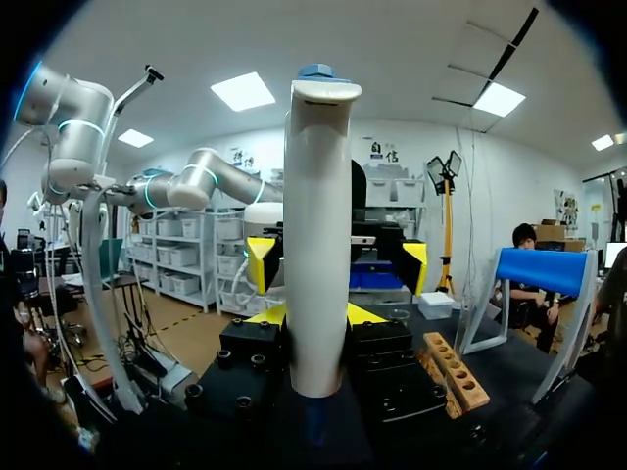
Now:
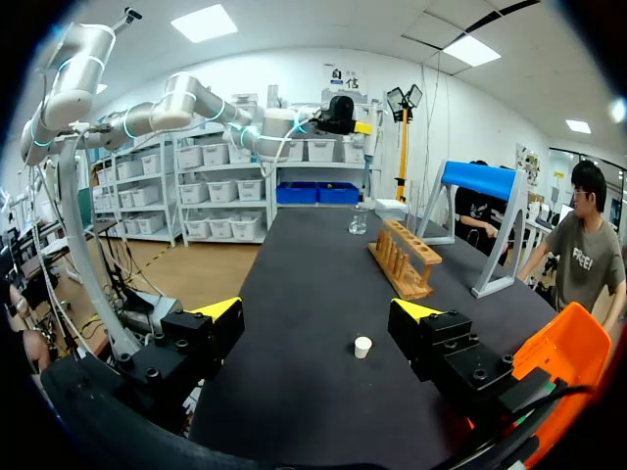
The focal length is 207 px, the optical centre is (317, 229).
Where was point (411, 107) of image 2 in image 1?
[452, 176]
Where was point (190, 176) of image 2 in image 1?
[230, 248]
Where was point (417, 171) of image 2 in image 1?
[462, 245]
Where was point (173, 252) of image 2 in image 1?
[204, 318]
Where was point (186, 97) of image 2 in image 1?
[205, 174]
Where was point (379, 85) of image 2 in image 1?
[418, 156]
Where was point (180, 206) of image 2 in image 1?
[216, 275]
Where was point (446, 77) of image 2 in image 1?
[480, 136]
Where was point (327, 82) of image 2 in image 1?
[368, 157]
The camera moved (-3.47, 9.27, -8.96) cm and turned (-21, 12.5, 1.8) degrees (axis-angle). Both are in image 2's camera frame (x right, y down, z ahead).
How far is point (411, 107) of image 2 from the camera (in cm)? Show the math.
Same point in image 1: (452, 176)
Lens distortion: too large to triangulate
Depth by eye ~ 171.0 cm
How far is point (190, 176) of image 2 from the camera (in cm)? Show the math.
Same point in image 1: (230, 248)
Lens distortion: too large to triangulate
Depth by eye ~ 240.2 cm
